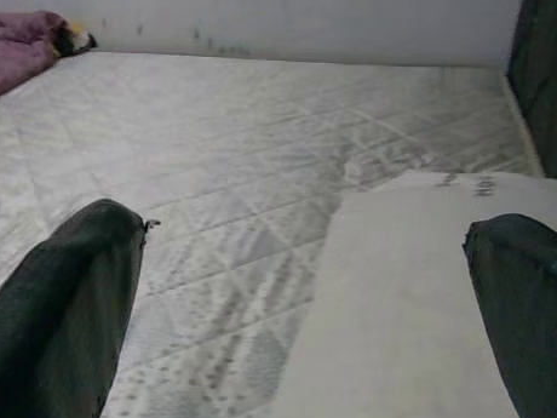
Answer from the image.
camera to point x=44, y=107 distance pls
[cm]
Around 117.1 cm.

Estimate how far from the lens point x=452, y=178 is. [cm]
Around 56.5 cm.

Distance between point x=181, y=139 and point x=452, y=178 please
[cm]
Around 58.9 cm.

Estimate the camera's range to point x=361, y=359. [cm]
Around 36.2 cm.

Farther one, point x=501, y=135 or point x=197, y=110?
Point x=197, y=110.

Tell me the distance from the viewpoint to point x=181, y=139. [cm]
Around 99.0 cm.

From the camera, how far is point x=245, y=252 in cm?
Around 68.9 cm.

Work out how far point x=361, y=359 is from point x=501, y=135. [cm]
Around 74.1 cm.

